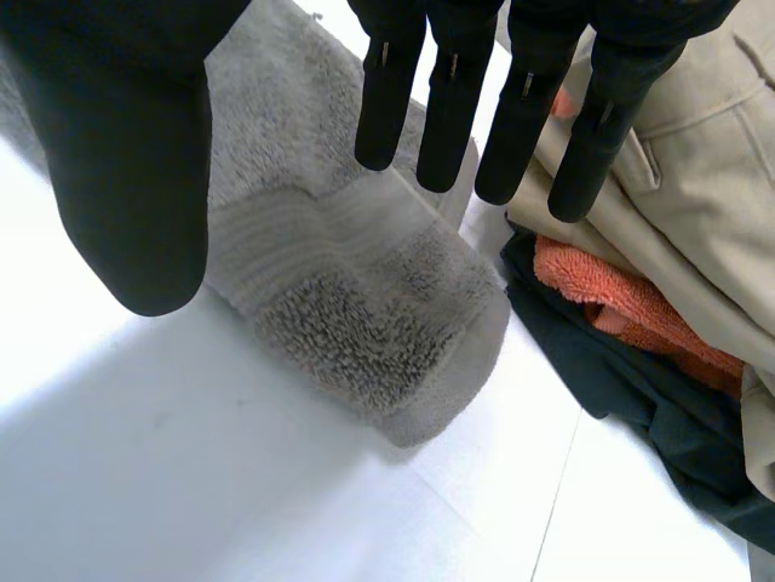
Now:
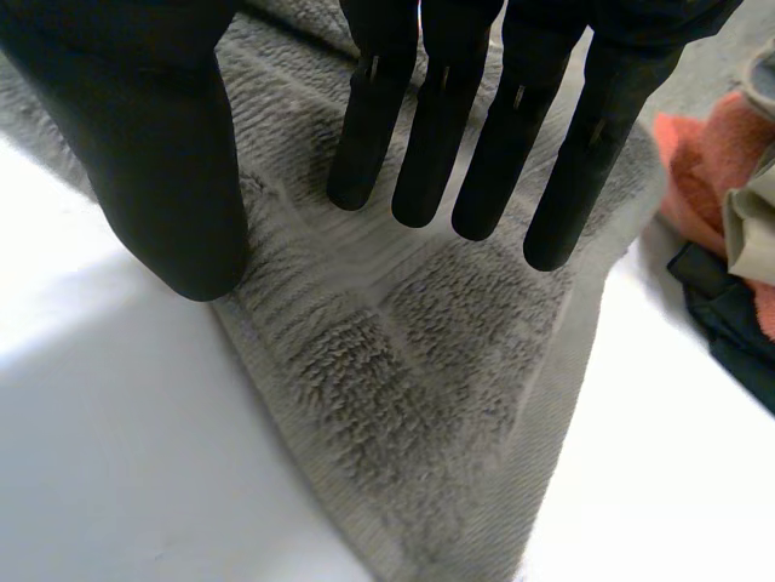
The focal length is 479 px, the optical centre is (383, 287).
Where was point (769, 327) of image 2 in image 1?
[537, 271]
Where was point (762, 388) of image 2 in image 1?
[535, 325]
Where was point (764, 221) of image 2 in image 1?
[531, 174]
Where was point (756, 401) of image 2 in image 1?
[528, 336]
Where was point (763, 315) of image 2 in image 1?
[535, 260]
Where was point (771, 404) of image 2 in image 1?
[539, 339]
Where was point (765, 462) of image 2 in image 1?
[507, 383]
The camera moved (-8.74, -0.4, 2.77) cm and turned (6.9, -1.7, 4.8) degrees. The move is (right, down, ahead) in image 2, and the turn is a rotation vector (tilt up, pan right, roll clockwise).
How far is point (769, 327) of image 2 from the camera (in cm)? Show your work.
Match in image 1: (537, 271)
Lens distortion: small
Corrected for the turn = (537, 271) rotated by (-6.9, 1.7, -4.8) degrees = (554, 315)
Parallax in x = 554 - 769 = -215 px
Pixels from centre = 554 - 383 = 171 px
Depth = (focal length * move right - pixels from centre * move ahead) / parallax = (479 * (-8.74) - 171 * 2.77) / (-215) = (-4186.46 - 473.67) / (-215) = -4660.13 / (-215) = 21.7 cm
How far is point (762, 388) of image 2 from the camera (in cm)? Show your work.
Match in image 1: (535, 325)
Lens distortion: small
Corrected for the turn = (535, 325) rotated by (-6.9, 1.7, -4.8) degrees = (558, 371)
Parallax in x = 558 - 762 = -204 px
Pixels from centre = 558 - 383 = 175 px
Depth = (focal length * move right - pixels from centre * move ahead) / parallax = (479 * (-8.74) - 175 * 2.77) / (-204) = (-4186.46 - 484.75) / (-204) = -4671.21 / (-204) = 22.9 cm
